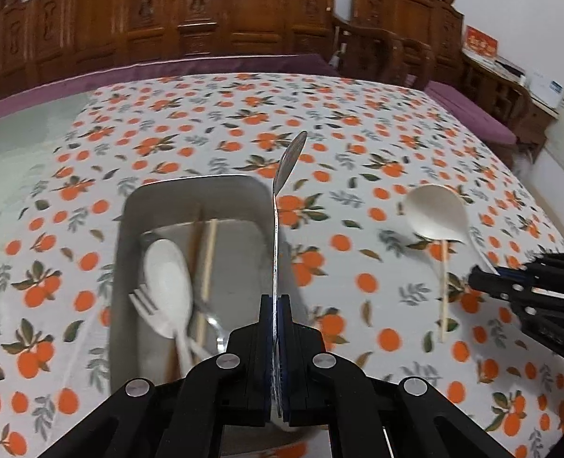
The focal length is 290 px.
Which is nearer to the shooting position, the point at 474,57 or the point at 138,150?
the point at 138,150

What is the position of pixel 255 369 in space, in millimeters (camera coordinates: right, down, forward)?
(-8, 43, 81)

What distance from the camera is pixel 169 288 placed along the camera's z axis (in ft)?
0.643

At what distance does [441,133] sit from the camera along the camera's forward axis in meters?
0.515

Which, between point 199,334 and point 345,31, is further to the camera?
point 345,31

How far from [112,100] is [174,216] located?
393mm

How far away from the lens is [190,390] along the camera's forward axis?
65 millimetres

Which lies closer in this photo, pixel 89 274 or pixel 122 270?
pixel 122 270

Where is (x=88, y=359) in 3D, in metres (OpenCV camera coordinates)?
(-0.149, 0.101, 0.172)

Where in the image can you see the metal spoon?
(287,163)

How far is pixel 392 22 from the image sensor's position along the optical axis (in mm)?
1097

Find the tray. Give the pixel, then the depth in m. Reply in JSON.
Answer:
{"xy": [124, 240], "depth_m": 0.199}

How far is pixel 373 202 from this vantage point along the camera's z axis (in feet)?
1.088

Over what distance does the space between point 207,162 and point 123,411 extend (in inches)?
12.68

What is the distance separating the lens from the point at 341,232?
0.958 ft

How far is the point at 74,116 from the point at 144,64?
70.9cm

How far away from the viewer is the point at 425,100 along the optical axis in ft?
2.130

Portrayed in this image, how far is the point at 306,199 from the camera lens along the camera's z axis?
1.051 ft

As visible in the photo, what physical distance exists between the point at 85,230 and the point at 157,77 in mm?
829
